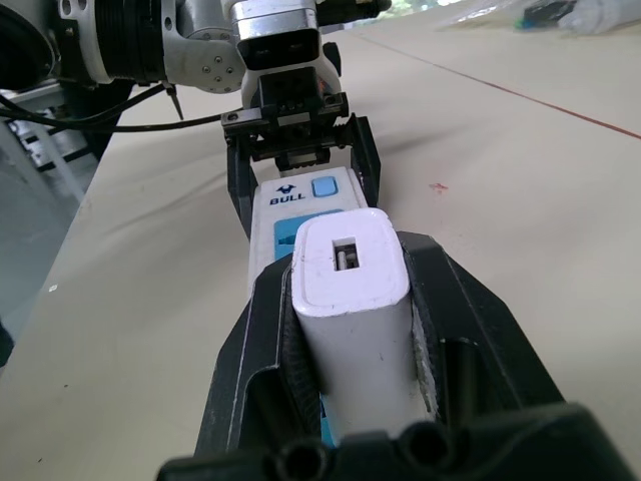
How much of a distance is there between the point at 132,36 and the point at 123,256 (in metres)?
0.14

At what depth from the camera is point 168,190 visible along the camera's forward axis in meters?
0.32

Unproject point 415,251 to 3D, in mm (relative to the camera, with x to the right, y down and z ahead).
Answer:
(21, 2, 83)

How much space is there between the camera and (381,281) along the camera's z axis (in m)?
0.07

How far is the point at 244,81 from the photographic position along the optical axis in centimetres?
23.1

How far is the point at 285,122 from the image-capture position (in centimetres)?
22.7

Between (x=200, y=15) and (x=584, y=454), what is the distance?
27.6 cm

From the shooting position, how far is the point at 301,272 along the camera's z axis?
0.08 metres

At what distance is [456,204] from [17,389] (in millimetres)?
240

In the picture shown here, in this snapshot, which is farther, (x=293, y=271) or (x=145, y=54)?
(x=145, y=54)

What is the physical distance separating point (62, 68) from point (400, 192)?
0.23 m

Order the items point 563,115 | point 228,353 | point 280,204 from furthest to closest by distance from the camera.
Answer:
point 563,115 → point 280,204 → point 228,353

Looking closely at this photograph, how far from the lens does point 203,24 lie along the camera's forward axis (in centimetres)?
24.3

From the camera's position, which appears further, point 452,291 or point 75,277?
point 75,277

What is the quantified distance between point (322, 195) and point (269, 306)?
4.87 inches

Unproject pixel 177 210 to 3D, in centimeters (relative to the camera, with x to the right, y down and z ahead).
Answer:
(-10.2, -2.2, 29.2)

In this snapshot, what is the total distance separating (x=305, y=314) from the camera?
0.225 ft

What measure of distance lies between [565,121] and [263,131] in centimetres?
21.3

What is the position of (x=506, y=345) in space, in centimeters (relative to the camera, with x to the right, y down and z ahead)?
(2.9, 1.6, 6.0)

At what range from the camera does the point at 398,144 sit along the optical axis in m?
0.29

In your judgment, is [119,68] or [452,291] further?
[119,68]

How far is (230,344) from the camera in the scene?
0.223 feet

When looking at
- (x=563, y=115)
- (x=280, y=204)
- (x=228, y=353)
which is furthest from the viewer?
(x=563, y=115)
